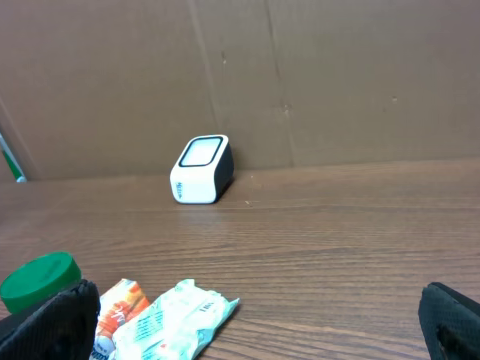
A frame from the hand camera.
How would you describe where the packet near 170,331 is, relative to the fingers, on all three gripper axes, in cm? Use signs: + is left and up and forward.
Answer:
9.0, -18.3, 14.1
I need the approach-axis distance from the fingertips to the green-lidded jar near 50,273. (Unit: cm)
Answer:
17.5
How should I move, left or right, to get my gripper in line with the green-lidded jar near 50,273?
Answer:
left
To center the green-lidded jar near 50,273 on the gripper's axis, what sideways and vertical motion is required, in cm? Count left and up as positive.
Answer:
21.3, -14.4
